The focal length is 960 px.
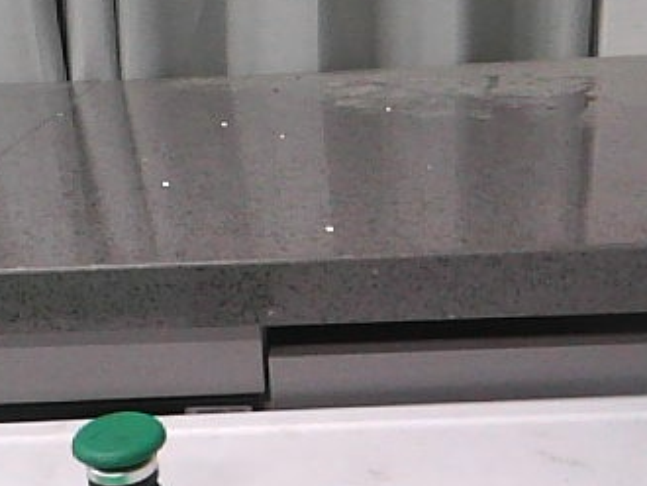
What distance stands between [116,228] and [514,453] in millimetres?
270

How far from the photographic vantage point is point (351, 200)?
63.1cm

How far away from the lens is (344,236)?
0.562 metres

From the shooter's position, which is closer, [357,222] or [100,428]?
[100,428]

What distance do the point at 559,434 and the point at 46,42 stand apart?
81.3cm

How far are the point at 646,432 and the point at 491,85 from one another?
0.546 m

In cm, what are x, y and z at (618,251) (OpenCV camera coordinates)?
(15.8, 0.5, 52.3)

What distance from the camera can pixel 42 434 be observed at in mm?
550

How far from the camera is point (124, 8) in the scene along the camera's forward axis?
1.110 m

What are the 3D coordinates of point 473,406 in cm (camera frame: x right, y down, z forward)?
(8.8, 9.6, 56.0)

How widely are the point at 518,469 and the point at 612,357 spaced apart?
0.347ft

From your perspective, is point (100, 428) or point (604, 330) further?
point (604, 330)

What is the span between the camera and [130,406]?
577 millimetres

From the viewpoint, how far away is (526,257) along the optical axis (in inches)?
20.62

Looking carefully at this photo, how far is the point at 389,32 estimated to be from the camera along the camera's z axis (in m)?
1.177

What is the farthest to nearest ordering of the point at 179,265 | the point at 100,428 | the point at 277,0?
the point at 277,0
the point at 179,265
the point at 100,428

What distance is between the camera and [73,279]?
0.524 metres

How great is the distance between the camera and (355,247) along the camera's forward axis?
54.2cm

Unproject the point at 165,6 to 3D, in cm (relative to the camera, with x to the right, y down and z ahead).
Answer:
(-18.0, -26.9, 112.5)

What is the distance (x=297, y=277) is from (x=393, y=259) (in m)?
0.053

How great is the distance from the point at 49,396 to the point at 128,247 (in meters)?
0.104

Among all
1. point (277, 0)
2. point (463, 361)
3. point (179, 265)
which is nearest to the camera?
point (179, 265)
